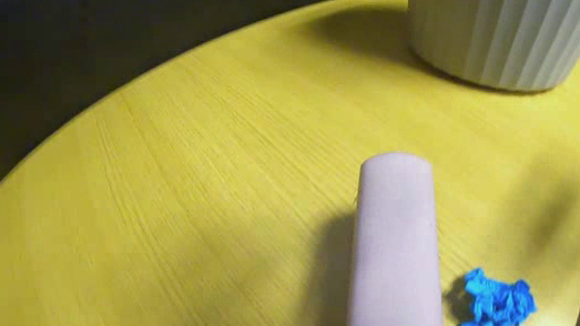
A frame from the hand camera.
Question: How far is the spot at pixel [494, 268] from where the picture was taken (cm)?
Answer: I'd say 17.4 centimeters.

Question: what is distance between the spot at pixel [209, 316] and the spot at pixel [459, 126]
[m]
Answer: Straight line: 0.242 meters.

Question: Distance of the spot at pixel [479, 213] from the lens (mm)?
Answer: The camera is 203 millimeters from the spot at pixel [479, 213].

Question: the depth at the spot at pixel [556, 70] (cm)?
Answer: Close to 25.7 centimeters.

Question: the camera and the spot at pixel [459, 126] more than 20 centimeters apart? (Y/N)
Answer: Y

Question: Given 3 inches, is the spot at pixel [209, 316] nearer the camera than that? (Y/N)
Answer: N

